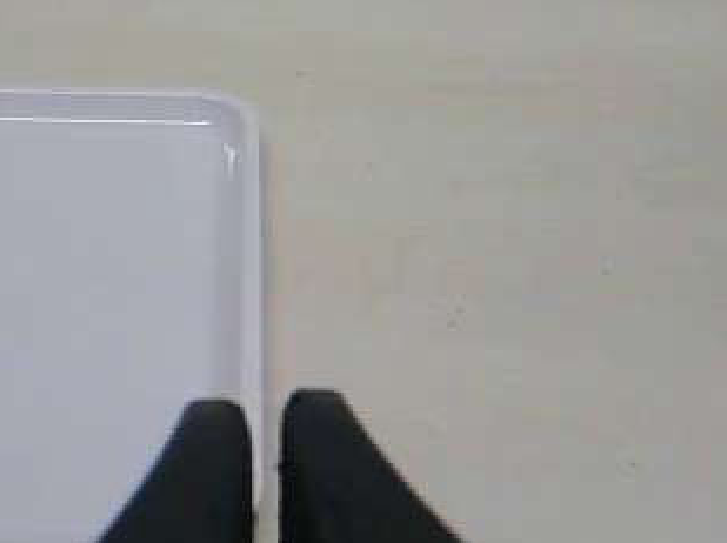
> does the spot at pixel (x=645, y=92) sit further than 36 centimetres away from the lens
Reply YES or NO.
YES
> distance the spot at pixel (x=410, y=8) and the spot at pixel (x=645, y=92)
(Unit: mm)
141 millimetres or so.
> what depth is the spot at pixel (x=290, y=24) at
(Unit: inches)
24.8 inches.
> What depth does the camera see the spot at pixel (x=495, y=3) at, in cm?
Estimated at 67.3 centimetres.
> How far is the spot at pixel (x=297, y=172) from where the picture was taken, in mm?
Roughly 511 millimetres from the viewpoint.
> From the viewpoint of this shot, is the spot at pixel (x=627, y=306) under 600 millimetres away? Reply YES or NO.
YES
